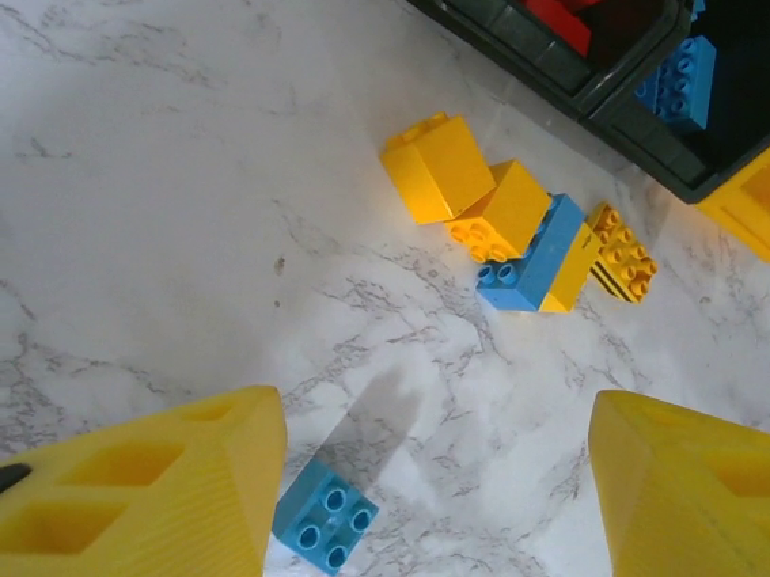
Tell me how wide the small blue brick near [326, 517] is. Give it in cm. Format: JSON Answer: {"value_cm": 3.6}
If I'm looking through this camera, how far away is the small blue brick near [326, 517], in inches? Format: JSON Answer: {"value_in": 8.3}
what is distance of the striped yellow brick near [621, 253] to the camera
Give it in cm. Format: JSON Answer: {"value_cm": 31.9}
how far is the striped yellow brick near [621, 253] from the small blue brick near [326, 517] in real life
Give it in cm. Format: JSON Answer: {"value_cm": 21.6}
